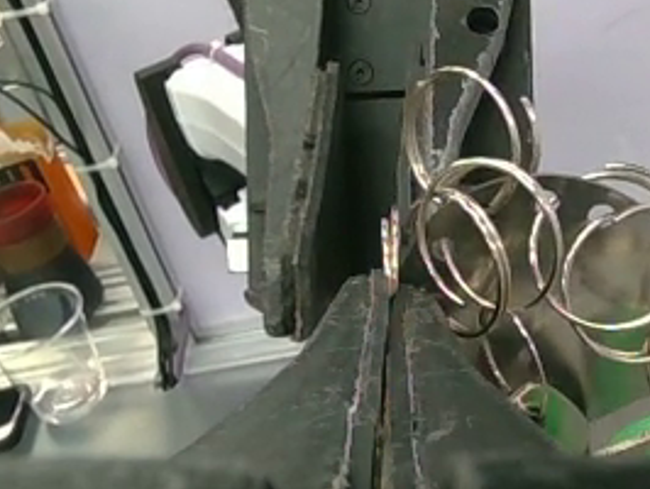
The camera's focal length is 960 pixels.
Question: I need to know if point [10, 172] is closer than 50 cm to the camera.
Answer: nope

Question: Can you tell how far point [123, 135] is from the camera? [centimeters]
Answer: 77.5

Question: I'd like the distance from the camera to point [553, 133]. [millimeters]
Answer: 749

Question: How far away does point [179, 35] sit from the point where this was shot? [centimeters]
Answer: 72.5

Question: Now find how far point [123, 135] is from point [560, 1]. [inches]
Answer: 14.0

